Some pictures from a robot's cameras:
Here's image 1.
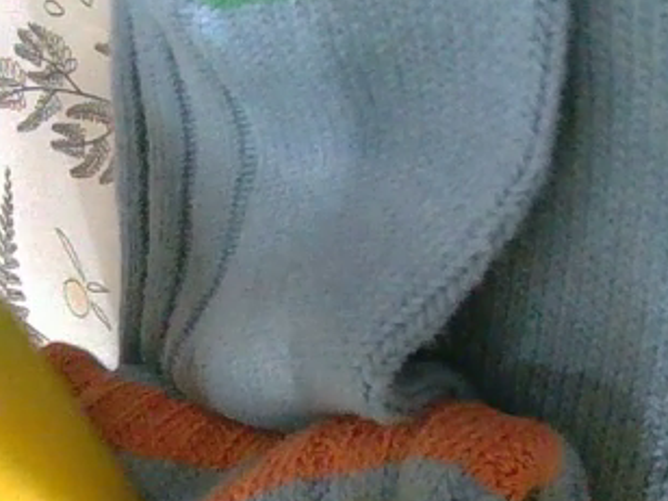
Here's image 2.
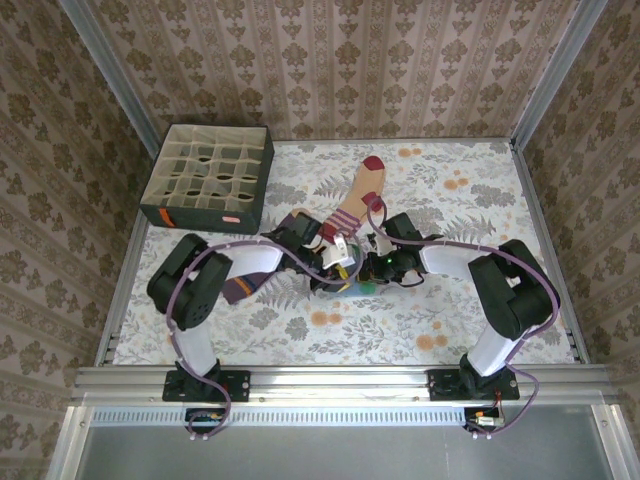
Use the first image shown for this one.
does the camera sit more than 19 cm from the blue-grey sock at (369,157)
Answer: no
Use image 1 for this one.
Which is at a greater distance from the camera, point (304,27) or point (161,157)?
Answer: point (161,157)
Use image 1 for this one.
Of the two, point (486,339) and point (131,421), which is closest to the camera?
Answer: point (486,339)
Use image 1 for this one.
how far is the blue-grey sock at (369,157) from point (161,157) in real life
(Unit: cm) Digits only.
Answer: 4.0
